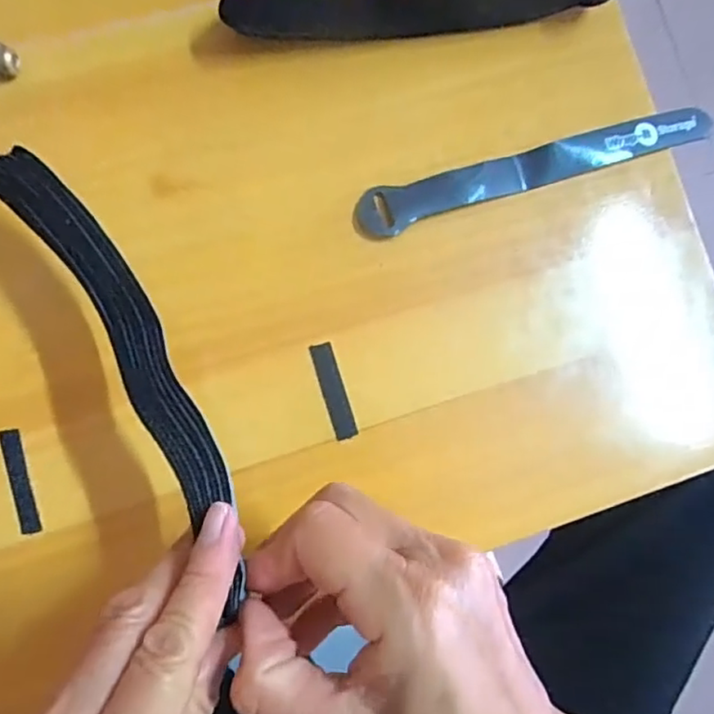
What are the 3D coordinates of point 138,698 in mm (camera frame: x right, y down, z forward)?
(-60, 93, 166)

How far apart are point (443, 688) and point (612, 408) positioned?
0.191 m

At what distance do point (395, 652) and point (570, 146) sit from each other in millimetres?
265

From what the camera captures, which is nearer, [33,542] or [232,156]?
[33,542]

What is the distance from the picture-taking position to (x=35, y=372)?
0.933 feet

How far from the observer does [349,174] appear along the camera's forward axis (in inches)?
12.17

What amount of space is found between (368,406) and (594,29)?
9.30 inches

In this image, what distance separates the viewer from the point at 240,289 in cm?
29.6

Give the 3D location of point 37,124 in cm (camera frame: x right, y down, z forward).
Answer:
(-15.1, -11.0, 29.5)

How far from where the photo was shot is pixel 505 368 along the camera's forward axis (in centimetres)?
30.7

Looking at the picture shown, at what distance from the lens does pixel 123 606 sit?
185 millimetres

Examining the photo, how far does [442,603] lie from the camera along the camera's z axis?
167mm

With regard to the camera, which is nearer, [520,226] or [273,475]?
[273,475]

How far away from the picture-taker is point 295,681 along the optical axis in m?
0.180

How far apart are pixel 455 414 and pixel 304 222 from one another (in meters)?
0.121

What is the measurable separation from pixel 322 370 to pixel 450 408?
66 millimetres

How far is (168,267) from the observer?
0.951ft

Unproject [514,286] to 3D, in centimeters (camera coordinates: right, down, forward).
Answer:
(8.0, -3.6, 31.1)

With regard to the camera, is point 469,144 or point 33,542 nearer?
point 33,542

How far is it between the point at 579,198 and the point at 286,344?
16.9cm

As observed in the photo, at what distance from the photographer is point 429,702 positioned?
0.531 ft
